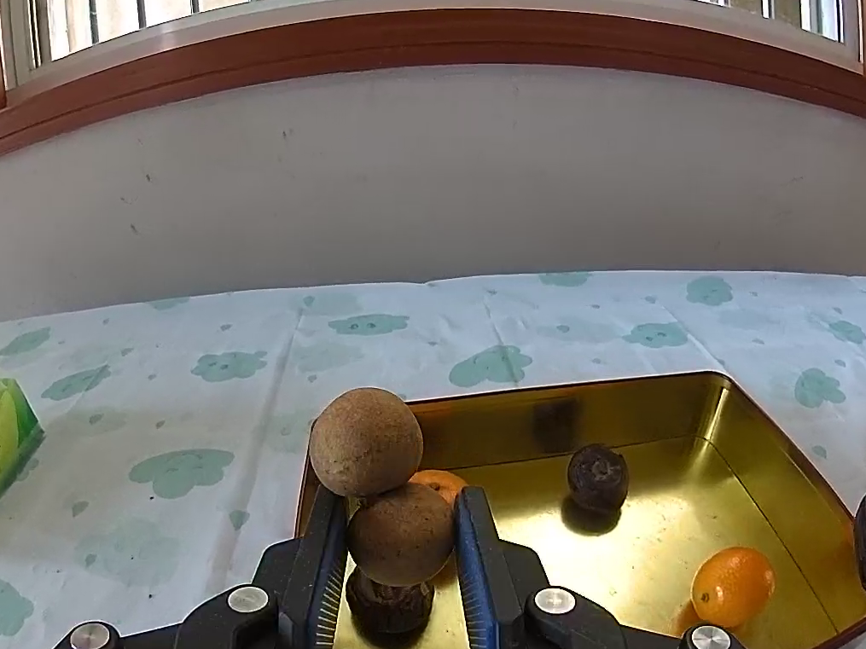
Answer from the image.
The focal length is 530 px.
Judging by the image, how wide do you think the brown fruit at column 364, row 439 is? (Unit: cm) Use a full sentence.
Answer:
The brown fruit at column 364, row 439 has a width of 2.5 cm.
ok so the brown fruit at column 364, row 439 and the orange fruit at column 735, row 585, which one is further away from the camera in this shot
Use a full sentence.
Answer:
Of the brown fruit at column 364, row 439 and the orange fruit at column 735, row 585, the camera is farther from the orange fruit.
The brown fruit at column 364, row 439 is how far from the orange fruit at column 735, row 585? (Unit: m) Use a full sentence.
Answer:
The actual distance between the orange fruit at column 735, row 585 and the brown fruit at column 364, row 439 is close to 0.176 m.
